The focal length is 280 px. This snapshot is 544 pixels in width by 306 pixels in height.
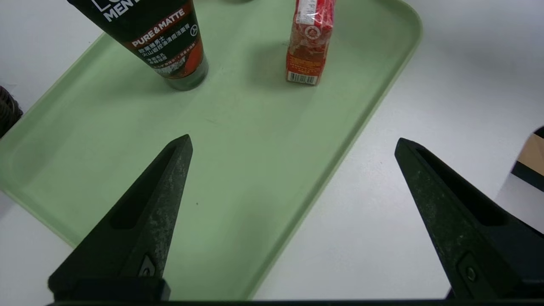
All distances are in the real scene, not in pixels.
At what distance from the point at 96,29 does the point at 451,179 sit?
35.1cm

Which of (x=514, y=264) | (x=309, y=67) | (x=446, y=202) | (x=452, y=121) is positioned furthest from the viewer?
(x=452, y=121)

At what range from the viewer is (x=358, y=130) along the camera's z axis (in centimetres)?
26.7

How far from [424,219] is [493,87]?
0.877ft

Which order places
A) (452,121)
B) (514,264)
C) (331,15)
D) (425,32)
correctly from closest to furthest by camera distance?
(514,264) → (331,15) → (452,121) → (425,32)

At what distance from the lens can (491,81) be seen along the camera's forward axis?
0.927 ft

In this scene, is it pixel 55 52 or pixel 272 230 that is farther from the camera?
pixel 55 52

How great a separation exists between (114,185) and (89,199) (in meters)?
0.025

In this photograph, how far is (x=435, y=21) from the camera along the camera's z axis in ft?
0.978

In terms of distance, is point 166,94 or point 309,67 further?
point 166,94

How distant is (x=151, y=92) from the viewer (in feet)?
0.900

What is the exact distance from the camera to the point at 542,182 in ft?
0.895

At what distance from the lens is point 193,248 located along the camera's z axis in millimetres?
242

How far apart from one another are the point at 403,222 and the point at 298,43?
7.22 inches

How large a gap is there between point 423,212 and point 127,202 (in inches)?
3.99

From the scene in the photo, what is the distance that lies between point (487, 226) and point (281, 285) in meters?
0.193

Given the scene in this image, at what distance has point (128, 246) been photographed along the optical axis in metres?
0.069

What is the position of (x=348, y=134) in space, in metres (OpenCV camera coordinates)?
(0.075, -0.020, 0.268)

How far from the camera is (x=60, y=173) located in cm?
25.5

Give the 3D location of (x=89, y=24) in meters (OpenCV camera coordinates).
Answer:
(-0.197, -0.141, 0.294)

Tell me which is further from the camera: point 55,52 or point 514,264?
point 55,52

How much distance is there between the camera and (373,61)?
286mm

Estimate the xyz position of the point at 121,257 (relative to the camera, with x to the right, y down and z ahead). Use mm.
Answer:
(-36, 25, 65)
